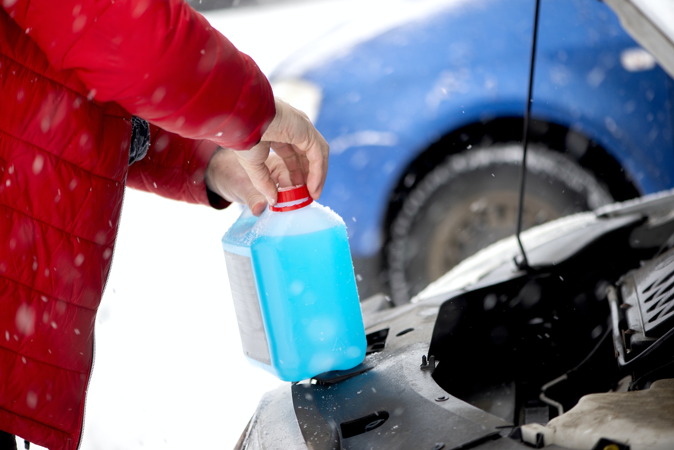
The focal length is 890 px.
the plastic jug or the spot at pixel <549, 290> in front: The plastic jug
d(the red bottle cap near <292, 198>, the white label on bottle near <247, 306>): 0.153 meters
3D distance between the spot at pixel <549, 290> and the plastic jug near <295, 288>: 0.416 meters
